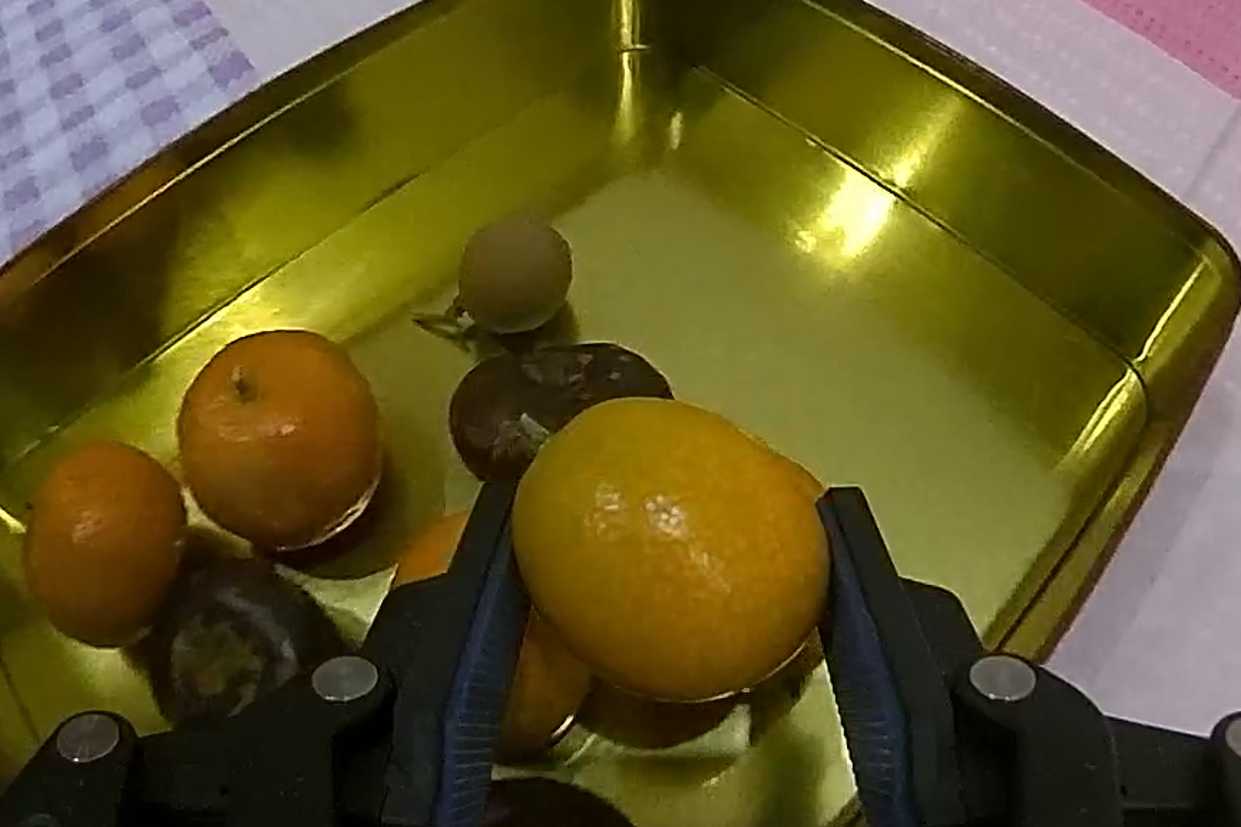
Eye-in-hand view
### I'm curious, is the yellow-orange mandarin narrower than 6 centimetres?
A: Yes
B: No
A

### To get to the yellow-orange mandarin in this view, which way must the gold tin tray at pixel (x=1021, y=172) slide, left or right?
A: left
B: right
A

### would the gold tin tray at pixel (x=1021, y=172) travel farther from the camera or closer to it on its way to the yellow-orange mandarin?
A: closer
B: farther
A

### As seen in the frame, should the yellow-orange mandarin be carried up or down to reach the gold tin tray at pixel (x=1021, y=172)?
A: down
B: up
B

